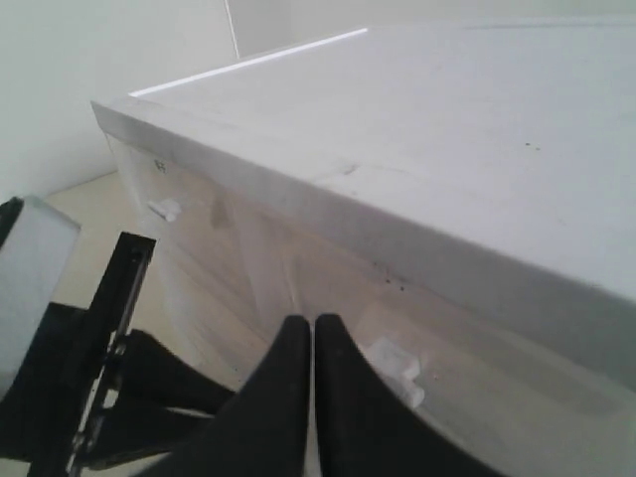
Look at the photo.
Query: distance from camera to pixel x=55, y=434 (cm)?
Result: about 18.2 centimeters
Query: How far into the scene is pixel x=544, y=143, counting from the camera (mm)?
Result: about 137 millimeters
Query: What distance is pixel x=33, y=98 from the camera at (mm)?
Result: about 750 millimeters
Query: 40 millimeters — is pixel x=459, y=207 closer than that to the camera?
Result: no
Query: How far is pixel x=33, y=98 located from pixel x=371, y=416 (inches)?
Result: about 32.8 inches
